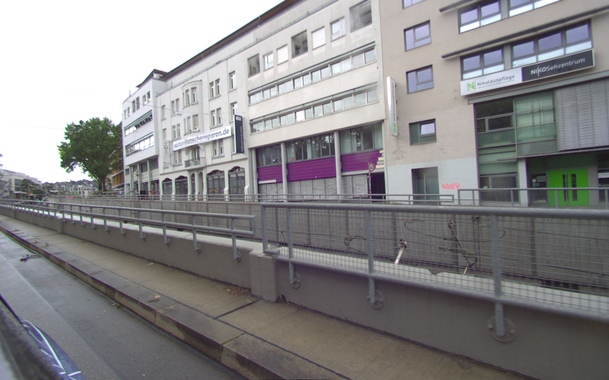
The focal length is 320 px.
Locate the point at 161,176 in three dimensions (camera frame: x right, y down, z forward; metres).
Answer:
(-20.44, -1.76, 46.88)

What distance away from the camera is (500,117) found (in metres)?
19.5

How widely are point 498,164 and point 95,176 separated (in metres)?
77.9

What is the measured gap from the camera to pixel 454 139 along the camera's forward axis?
2078 centimetres

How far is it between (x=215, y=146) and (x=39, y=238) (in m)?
30.2

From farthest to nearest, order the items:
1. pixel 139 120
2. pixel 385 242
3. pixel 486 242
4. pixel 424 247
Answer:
pixel 139 120, pixel 385 242, pixel 424 247, pixel 486 242

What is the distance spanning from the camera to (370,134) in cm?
2934

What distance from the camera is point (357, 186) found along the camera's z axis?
2642 centimetres

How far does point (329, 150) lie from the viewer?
31580mm

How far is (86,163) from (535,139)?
77.7 m

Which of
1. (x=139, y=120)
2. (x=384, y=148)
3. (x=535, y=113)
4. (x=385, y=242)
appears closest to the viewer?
(x=385, y=242)

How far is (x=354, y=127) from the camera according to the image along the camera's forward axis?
84.8 ft

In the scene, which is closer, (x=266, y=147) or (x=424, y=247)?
(x=424, y=247)

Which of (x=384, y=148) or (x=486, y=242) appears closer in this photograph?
(x=486, y=242)

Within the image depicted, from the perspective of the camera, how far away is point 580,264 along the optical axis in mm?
7926

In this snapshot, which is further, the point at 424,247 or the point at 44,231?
the point at 44,231

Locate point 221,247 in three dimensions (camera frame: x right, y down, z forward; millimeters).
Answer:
(-4503, 3281, 18280)

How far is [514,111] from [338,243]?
573 inches

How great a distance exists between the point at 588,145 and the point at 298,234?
637 inches

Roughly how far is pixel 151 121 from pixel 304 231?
143 ft

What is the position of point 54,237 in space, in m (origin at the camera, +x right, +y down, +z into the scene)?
(-7.67, 1.46, 9.90)

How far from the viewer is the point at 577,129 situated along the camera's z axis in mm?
17125

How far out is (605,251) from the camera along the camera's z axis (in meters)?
7.65
